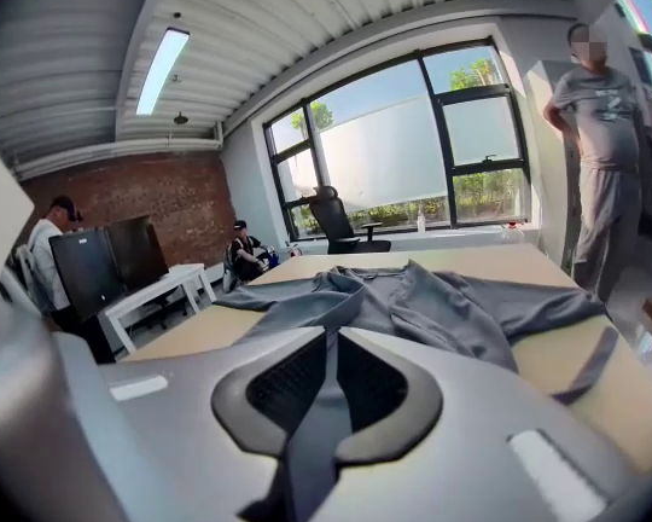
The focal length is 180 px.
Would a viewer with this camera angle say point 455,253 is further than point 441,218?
No

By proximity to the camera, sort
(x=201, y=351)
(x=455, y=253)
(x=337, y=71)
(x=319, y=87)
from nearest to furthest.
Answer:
1. (x=201, y=351)
2. (x=455, y=253)
3. (x=337, y=71)
4. (x=319, y=87)

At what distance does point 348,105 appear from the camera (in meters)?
1.836

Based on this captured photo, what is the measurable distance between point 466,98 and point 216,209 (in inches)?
160.10

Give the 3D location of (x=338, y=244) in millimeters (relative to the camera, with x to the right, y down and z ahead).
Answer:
(119, -152, 1685)

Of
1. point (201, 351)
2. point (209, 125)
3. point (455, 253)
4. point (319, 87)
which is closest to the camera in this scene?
point (201, 351)

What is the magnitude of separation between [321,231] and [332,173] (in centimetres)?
94.7

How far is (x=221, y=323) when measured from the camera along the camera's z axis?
46.9cm

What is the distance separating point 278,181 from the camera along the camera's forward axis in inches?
110.68

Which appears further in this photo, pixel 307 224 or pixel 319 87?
pixel 307 224

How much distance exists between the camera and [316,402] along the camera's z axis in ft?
0.698

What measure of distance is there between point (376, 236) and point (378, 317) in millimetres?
2035

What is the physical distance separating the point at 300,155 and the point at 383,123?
130.7 centimetres

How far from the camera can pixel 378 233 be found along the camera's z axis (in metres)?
2.324

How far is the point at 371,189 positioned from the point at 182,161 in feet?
10.363

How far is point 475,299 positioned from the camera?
0.953 ft

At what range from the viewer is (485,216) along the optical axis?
1604 millimetres

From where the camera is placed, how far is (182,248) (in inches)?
102.23

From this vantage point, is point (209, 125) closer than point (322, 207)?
No

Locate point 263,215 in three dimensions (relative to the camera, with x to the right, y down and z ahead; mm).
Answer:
(-1057, -749, 2919)

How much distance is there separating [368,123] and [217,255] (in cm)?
326.2

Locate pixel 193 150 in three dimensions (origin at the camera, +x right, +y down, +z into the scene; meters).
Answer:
(-2.394, -1.888, 2.485)

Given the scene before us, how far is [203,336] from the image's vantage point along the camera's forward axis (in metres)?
0.419
